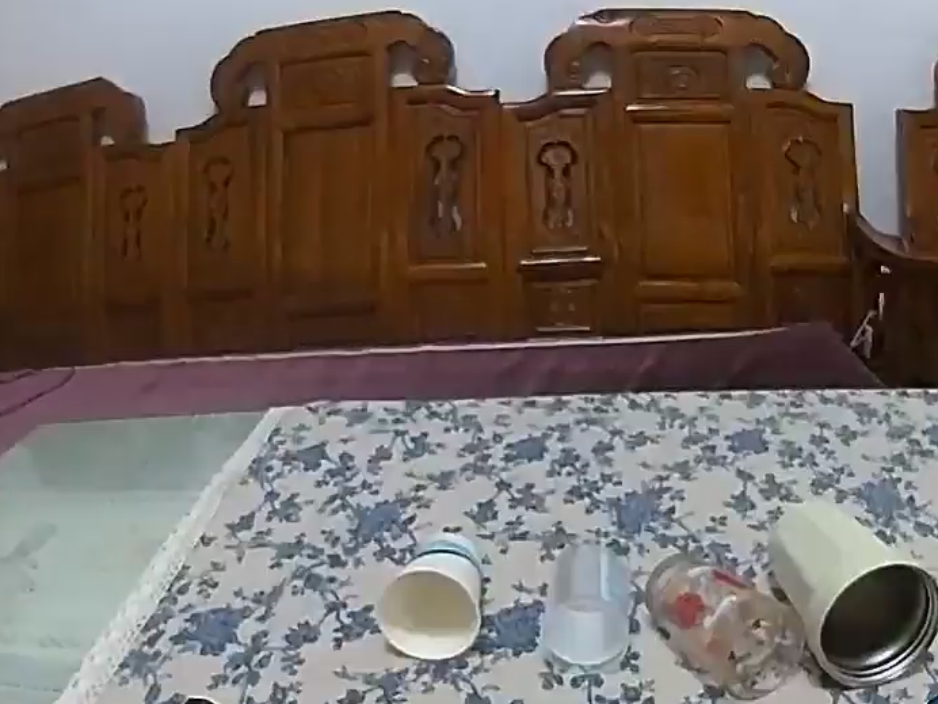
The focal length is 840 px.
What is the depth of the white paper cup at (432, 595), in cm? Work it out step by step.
True size ≈ 6.9 cm
Endpoints: (402, 567), (477, 638)
Apparent size = √((477 − 402)² + (638 − 567)²) = 103 px
Distance = focal length × true size ÷ apparent size = 840 × 6.9 ÷ 103 = 56.3 cm
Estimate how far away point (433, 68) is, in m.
1.504
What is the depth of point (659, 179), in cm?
154.5
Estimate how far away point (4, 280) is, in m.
1.589
